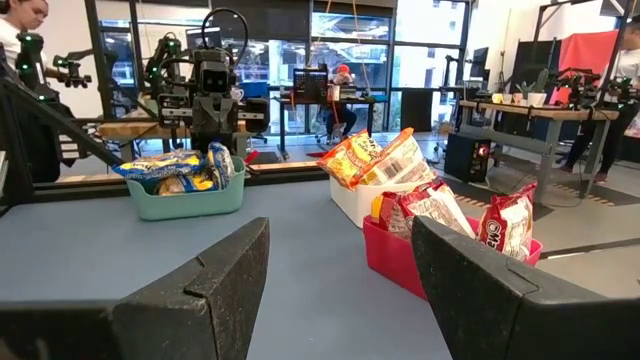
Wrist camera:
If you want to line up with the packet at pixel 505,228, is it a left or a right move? right
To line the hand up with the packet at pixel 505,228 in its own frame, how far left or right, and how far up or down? right 16.3 cm, down 9.2 cm
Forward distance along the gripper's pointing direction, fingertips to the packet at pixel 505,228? 16.9 cm
